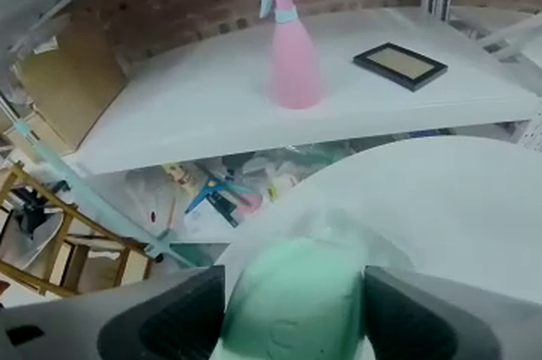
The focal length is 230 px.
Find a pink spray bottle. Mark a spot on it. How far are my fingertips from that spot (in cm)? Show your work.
Where the fingertips would meet: pixel (279, 270), depth: about 10.7 cm
Pink spray bottle: pixel (293, 57), depth: about 31.8 cm
Forward = object depth - fingertip depth = 31.8 - 10.7 = 21.1 cm
Right of the fingertips: about 0.7 cm
Down from the fingertips: about -21.0 cm
Distance = sqrt(forward^2 + right^2 + down^2) = sqrt(21.1^2 + 0.7^2 + (-21.0)^2) = 29.8 cm
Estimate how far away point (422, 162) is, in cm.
20.8
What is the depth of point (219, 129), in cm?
38.3
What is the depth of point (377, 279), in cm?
7.6
